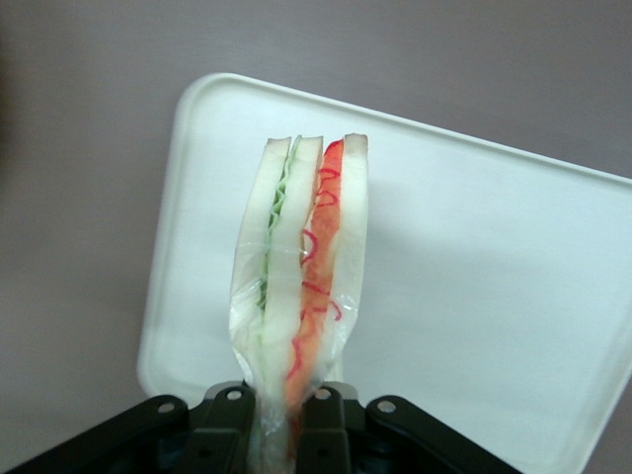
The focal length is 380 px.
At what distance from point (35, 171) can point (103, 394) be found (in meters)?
0.193

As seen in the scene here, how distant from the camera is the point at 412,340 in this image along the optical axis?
0.309 metres

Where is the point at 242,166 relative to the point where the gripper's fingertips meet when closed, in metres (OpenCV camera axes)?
(-0.044, -0.108, 0.118)

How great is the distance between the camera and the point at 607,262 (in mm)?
290

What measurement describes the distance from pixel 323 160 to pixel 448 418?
27.5cm

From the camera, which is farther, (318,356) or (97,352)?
(97,352)

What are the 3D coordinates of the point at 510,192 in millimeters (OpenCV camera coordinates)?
(141, -37, 281)

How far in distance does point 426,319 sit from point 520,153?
143 millimetres

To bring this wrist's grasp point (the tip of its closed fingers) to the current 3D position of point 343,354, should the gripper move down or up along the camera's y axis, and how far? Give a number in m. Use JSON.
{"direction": "down", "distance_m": 0.039}

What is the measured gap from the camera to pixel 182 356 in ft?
1.043

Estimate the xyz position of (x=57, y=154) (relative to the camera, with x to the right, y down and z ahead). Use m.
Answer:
(-0.196, -0.066, 0.286)

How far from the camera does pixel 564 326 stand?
30.3 cm

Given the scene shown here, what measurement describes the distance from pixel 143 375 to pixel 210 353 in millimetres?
63

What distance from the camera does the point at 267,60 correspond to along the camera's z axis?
0.267 m

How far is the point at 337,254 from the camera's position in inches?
5.04

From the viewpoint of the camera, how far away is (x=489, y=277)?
0.296m

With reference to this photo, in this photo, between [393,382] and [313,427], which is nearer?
[313,427]

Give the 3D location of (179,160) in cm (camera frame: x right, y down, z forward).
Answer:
(-10.3, -6.1, 28.3)

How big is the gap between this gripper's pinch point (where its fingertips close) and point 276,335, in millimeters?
51

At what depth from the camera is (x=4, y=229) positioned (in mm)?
300

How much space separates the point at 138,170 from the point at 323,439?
260 millimetres

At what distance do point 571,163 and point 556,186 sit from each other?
0.019m

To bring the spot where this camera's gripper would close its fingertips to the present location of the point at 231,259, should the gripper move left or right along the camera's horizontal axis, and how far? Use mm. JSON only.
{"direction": "left", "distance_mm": 55}

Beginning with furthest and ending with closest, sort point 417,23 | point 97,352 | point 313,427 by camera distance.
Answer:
point 97,352 → point 417,23 → point 313,427

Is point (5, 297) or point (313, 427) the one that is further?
point (5, 297)

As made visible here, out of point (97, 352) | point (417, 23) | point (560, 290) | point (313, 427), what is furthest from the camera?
point (97, 352)

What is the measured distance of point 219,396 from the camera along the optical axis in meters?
0.117
